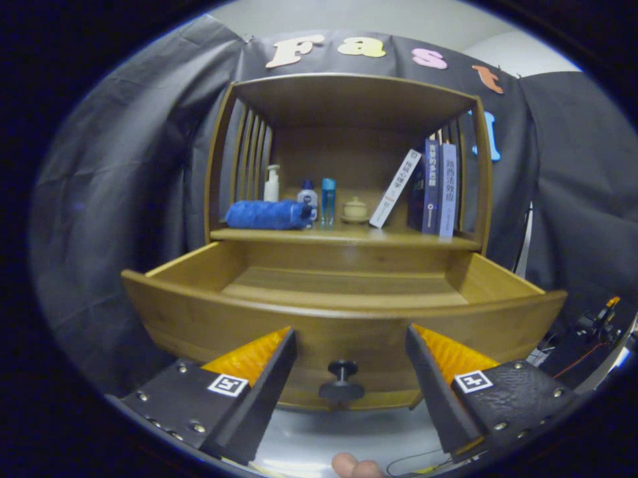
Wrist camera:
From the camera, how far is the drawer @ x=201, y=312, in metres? Seen from the camera, the drawer @ x=201, y=312 lies at a depth of 0.157 metres.
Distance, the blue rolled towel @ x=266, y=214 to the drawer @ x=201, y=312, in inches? Straight-line distance, the blue rolled towel @ x=266, y=214 to the drawer @ x=201, y=312: 11.4 inches.
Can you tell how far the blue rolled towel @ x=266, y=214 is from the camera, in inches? The blue rolled towel @ x=266, y=214 lies at roughly 16.5 inches from the camera.
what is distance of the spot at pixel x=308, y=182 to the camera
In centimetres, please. From where the picture was taken, the spot at pixel x=308, y=182 is about 63.0 centimetres away.
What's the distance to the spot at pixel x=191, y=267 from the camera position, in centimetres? The estimated depth of the spot at pixel x=191, y=267 from the camera is 29.9 centimetres.
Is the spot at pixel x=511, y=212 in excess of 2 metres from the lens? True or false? false
